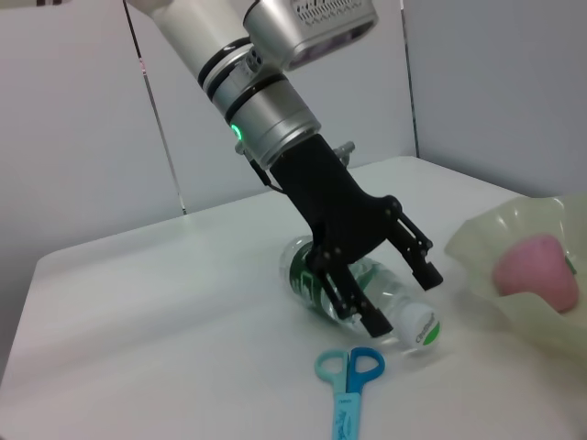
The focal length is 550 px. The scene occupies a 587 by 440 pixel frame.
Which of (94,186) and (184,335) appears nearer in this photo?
(184,335)

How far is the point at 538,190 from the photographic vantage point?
2.253 feet

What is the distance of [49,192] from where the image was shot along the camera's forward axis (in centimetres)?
79.9

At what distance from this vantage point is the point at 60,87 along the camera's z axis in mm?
757

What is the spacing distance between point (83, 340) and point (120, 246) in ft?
0.823

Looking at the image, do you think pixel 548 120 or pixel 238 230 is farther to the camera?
pixel 238 230

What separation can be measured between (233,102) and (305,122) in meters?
0.051

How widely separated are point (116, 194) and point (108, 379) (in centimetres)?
41.2

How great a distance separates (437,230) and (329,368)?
0.267 meters

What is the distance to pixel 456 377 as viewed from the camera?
0.400m

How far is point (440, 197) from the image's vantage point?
28.94 inches

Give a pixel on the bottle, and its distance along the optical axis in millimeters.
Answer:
(389, 297), 426 millimeters

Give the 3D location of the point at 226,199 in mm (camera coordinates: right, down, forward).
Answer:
(-119, -35, 893)

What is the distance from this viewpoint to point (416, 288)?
52.5 centimetres

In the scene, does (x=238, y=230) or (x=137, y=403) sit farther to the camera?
(x=238, y=230)

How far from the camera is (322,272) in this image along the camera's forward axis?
1.205 ft

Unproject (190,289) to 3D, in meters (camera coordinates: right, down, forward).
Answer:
(-0.120, 0.075, 0.611)

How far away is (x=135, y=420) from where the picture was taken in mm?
420
